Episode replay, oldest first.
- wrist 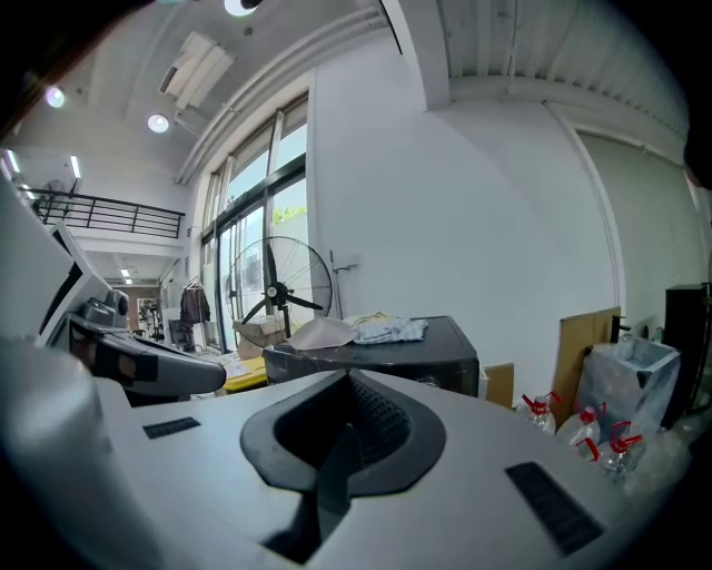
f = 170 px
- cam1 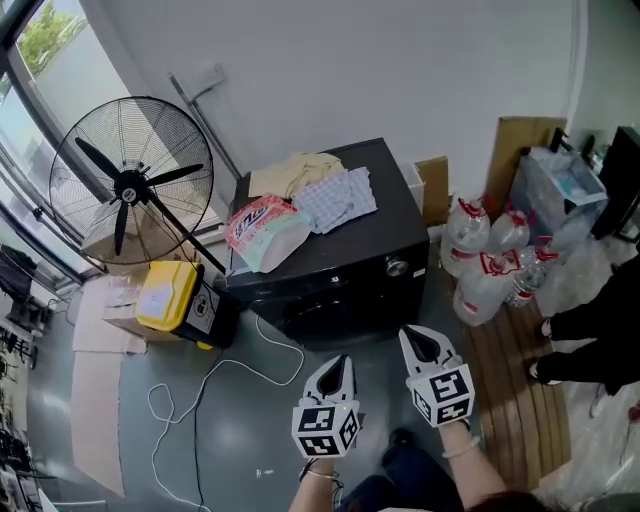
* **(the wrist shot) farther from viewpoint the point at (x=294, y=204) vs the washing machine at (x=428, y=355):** point at (x=294, y=204)
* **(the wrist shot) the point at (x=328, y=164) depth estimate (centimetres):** 125.3
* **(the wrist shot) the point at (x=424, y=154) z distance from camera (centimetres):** 94.2
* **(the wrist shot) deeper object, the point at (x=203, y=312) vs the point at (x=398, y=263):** point at (x=203, y=312)
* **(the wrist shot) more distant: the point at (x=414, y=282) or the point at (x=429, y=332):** point at (x=414, y=282)
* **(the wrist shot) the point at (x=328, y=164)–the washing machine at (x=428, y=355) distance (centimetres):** 155.0
